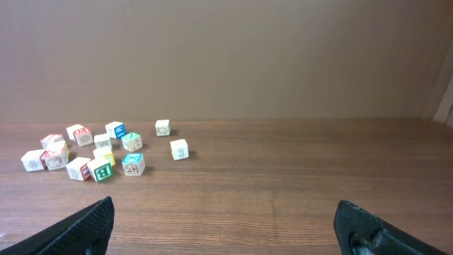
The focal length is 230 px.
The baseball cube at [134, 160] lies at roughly 41.2 cm from the camera.
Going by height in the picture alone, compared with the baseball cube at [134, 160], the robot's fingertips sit lower.
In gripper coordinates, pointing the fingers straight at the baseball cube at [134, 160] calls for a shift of 16.3 cm left and 15.5 cm down.
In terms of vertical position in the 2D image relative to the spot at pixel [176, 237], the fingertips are further up.
